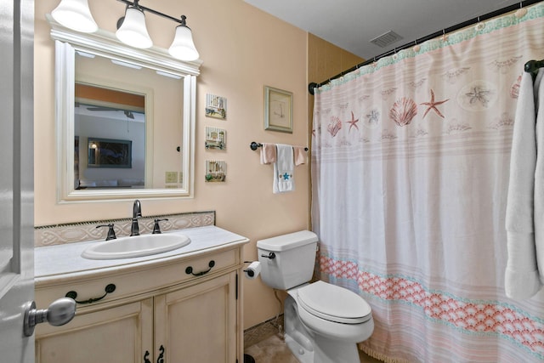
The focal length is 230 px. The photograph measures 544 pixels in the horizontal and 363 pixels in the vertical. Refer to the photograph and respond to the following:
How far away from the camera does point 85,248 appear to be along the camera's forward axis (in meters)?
1.02

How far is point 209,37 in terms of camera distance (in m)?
1.52

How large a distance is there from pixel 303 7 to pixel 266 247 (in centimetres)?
176

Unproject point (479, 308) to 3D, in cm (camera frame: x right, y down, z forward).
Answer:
(102, 62, 113)

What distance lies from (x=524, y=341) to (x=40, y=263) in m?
2.00

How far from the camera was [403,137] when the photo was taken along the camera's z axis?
1.39 meters

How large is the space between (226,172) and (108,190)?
67 centimetres

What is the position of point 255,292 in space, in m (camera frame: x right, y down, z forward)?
(-0.12, 0.83, 1.71)

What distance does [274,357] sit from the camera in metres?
1.55

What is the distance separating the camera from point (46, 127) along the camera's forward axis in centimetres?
107

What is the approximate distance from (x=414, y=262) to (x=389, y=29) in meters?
1.81

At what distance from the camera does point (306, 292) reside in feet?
4.87

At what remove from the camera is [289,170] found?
1807mm

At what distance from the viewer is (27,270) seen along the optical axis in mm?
441

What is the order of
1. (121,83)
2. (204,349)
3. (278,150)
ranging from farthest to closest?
1. (278,150)
2. (121,83)
3. (204,349)

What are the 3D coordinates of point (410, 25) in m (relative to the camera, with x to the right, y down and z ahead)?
(1.10, -1.24, 1.83)

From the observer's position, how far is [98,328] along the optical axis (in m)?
0.82

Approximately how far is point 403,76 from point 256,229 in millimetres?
1386

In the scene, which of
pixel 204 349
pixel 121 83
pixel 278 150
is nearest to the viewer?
pixel 204 349

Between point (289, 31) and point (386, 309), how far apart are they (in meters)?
2.16

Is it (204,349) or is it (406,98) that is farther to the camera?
(406,98)

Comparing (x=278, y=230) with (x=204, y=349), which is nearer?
(x=204, y=349)

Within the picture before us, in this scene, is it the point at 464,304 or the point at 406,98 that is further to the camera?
the point at 406,98
